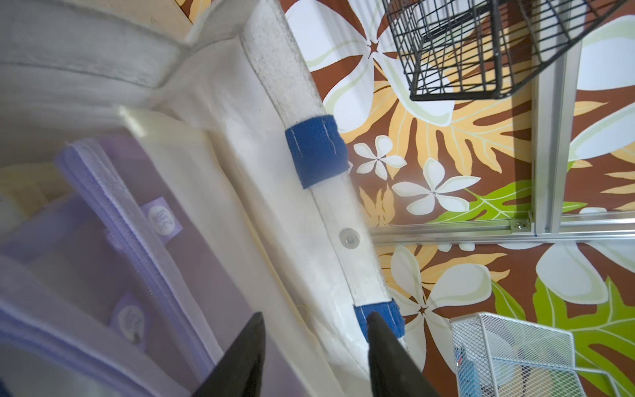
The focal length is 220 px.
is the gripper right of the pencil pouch yes
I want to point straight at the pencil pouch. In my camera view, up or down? up
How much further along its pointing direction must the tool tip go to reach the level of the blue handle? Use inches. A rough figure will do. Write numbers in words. three inches
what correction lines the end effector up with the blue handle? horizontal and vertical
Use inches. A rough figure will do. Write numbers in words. left zero inches; up two inches
